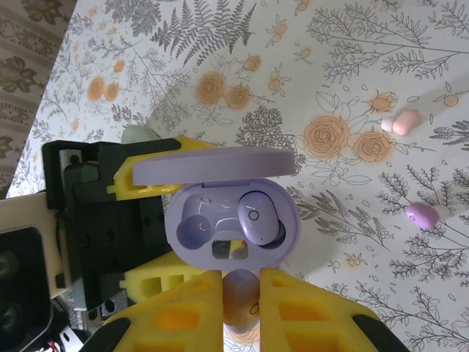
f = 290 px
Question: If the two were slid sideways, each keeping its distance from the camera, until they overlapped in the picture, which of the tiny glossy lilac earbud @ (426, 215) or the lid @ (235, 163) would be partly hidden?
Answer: The tiny glossy lilac earbud

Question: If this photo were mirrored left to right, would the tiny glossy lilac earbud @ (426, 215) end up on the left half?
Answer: Yes

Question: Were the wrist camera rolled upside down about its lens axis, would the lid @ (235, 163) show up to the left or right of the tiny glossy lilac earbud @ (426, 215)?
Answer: Right

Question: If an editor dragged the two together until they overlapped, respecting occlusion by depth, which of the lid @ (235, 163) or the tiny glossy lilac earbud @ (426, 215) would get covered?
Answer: The tiny glossy lilac earbud

